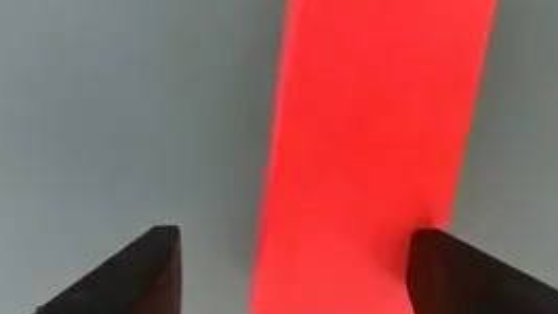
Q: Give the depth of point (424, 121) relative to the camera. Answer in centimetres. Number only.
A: 11.3
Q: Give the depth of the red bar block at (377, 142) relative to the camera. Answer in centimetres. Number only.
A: 11.4
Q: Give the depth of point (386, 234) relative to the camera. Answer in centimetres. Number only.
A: 11.9
